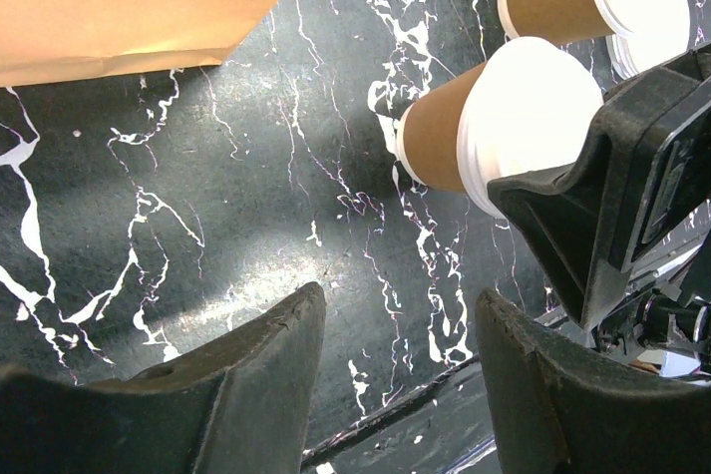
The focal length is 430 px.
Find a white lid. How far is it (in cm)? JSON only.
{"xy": [534, 102], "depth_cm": 20.6}
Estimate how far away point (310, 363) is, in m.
0.13
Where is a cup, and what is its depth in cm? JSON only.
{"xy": [557, 20], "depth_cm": 29.3}
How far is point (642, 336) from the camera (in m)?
0.48
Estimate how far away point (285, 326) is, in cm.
10.3
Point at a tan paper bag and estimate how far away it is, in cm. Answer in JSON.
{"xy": [62, 40], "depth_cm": 13.6}
